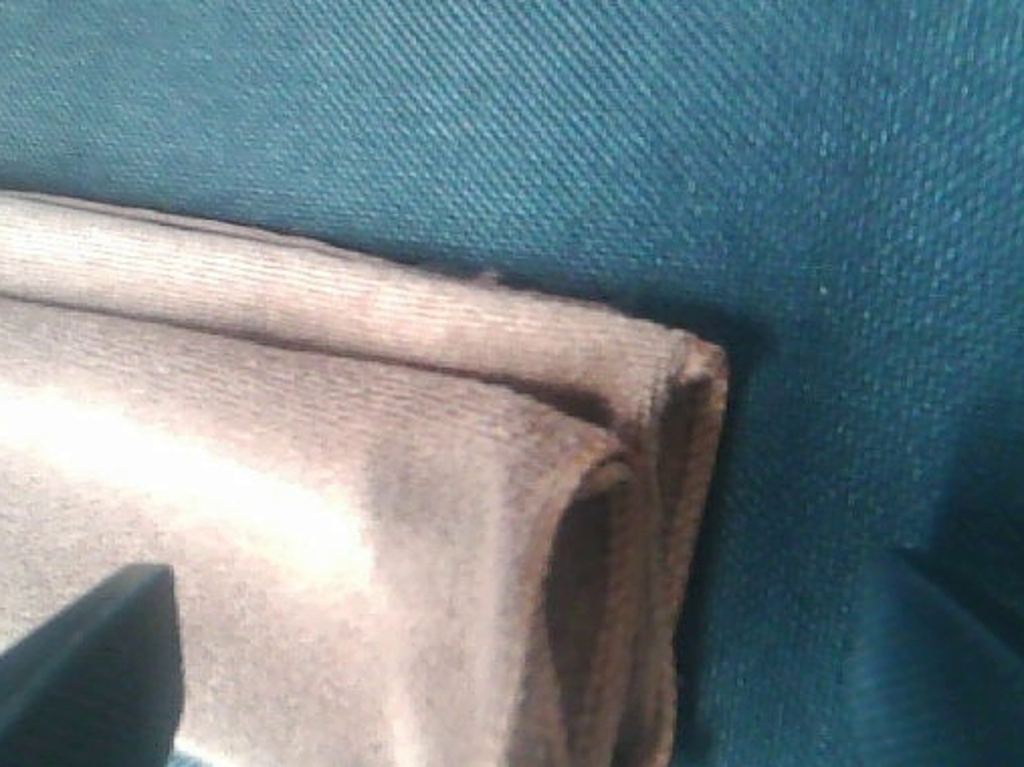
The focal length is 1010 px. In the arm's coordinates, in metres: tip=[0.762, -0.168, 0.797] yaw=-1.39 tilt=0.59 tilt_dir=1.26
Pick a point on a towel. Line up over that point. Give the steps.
Towel: at (417, 485)
Spot straight below the gripper: (511, 631)
Error right in the picture ≈ -0.018 m
Error up in the picture ≈ 0.015 m
Picture right, in the arm's axes = (cos(yaw), sin(yaw)) = (cos(-1.39), sin(-1.39)) = (0.180, -0.984)
Picture up, in the arm's axes = (-sin(yaw), cos(yaw)) = (0.984, 0.180)
Move = error right · picture right + error up · picture up = -0.018 · (0.180, -0.984) + 0.015 · (0.984, 0.180) = (0.012, 0.020) m
Target = tip + move = (0.762, -0.168) + (0.012, 0.020) = (0.774, -0.148) m
Length of the move = √(0.012² + 0.020²) = 0.023 m
Lined up to begin with (within 0.02 m)? 0.023 ≥ 0.02, so no
